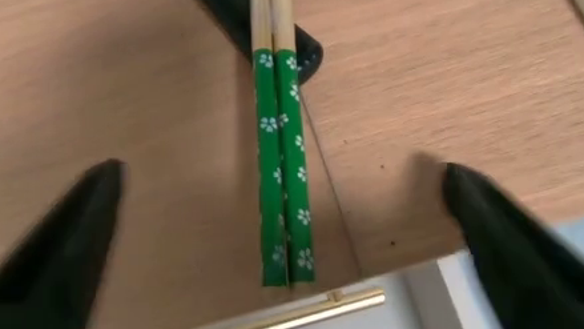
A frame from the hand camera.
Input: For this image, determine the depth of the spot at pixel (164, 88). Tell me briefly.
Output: Estimated at 17.3 cm.
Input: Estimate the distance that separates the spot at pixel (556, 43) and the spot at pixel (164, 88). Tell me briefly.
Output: Just about 15.0 cm.
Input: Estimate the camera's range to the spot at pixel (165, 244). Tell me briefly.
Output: The camera is 15.5 cm from the spot at pixel (165, 244).
